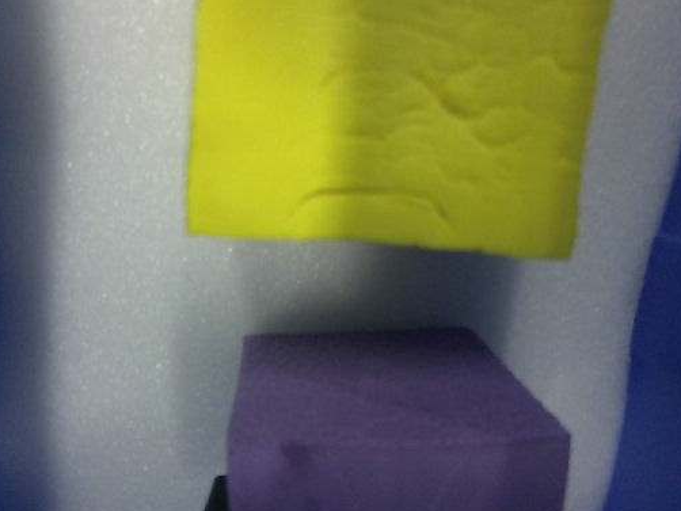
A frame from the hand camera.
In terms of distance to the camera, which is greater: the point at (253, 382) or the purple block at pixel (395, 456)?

point at (253, 382)

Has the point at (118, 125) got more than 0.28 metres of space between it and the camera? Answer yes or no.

No

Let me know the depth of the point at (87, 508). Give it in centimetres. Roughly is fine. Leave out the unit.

16

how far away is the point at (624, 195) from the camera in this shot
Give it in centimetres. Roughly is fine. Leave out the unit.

16

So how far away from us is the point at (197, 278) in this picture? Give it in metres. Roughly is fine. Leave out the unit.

0.15

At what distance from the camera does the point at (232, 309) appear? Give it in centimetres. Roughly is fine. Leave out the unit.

16

